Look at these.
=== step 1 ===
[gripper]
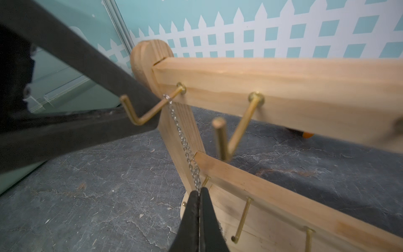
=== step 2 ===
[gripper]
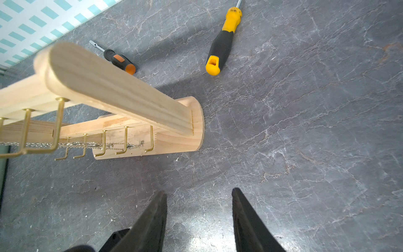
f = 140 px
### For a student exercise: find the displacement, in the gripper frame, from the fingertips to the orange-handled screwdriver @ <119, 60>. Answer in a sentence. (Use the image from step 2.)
The orange-handled screwdriver @ <119, 60> is 17 centimetres to the left, 6 centimetres up and 26 centimetres forward.

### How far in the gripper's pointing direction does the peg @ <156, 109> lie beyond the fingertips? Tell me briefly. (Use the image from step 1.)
1 centimetre more.

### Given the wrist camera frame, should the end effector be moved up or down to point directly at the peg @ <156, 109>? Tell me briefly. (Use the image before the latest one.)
Looks like up.

